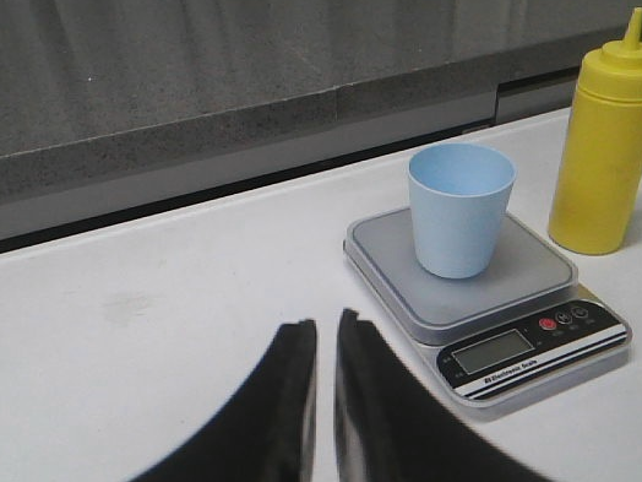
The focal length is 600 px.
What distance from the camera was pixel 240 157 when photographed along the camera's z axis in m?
0.630

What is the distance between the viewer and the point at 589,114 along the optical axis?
46.1cm

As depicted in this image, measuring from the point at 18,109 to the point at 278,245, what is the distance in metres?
0.304

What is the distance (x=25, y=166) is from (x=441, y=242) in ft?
1.229

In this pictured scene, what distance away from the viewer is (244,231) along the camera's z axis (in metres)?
0.587

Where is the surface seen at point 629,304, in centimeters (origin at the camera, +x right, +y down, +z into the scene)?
(24.2, 5.0, 47.6)

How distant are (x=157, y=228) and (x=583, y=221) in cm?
39.5

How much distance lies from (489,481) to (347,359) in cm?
4.2

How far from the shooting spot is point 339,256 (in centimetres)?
54.6

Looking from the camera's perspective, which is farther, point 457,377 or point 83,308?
point 83,308

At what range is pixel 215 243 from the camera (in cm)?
57.3

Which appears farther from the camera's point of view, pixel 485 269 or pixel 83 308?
pixel 83 308

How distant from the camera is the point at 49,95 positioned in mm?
643

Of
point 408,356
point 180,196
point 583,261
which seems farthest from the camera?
point 180,196

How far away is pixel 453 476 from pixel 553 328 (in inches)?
15.69

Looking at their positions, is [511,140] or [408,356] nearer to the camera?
[408,356]

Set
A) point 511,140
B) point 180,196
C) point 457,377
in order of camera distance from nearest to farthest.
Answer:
point 457,377
point 180,196
point 511,140

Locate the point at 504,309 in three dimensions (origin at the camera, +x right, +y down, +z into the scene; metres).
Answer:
(0.131, 0.049, 0.432)

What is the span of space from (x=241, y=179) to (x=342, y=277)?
0.190 meters

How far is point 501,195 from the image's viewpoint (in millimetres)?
403

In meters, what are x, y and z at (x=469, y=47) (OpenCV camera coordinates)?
(0.173, -0.225, 0.693)

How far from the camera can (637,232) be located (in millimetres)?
549

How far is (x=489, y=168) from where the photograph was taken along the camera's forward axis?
44.2cm
